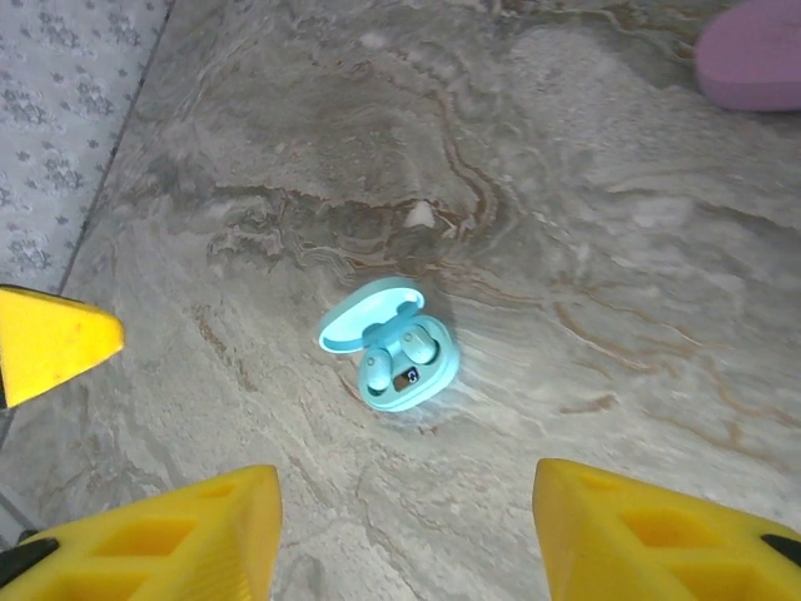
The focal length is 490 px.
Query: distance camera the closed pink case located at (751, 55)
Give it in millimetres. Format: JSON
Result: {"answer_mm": 191}
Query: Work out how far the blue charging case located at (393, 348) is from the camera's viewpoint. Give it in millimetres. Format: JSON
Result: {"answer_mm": 257}
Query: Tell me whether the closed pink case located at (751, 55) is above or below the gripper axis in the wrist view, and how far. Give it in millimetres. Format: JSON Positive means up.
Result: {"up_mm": 78}
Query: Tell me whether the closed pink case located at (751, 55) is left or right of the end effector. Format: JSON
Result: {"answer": "right"}
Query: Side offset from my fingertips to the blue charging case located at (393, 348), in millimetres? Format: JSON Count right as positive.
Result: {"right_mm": -5}
